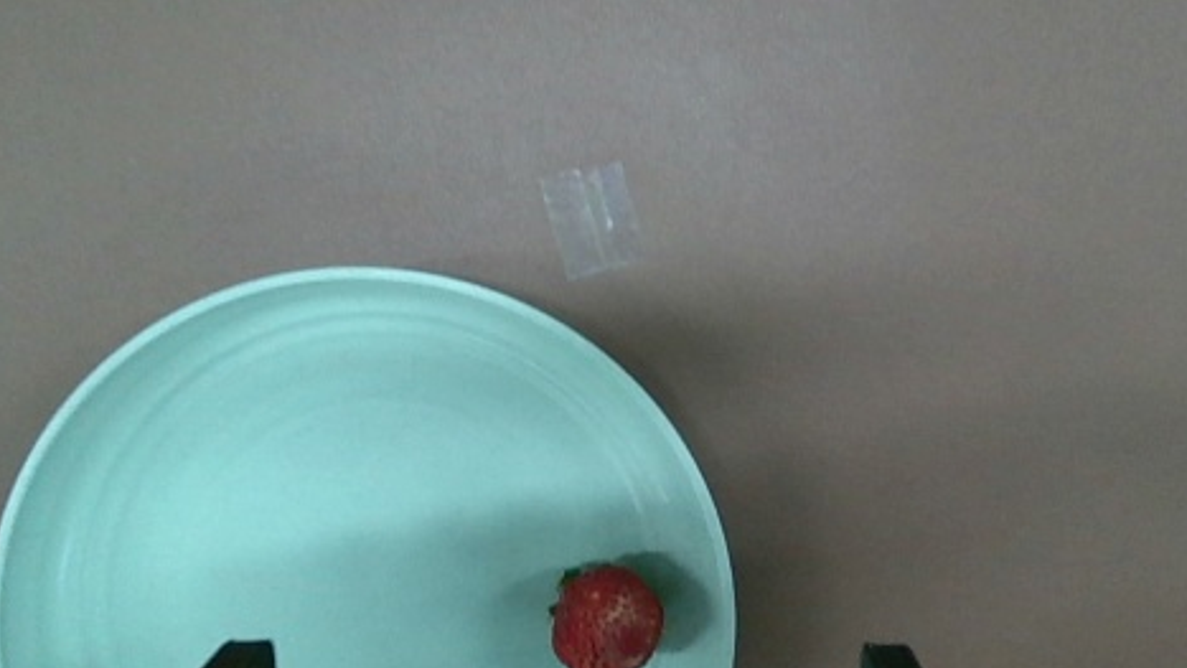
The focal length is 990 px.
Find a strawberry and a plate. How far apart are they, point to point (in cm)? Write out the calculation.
Strawberry: at (606, 621), depth ≈ 26.0 cm
Plate: at (247, 486), depth ≈ 28.0 cm
Difference across the image ≈ 10.7 cm
Depth difference = 28.0 - 26.0 = 2.0 cm
Distance = √(difference across the image² + depth difference²) = √(10.7² + 2.0²) = 10.9 cm
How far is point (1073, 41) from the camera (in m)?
0.284
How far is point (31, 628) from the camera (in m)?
0.265
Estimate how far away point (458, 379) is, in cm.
27.9
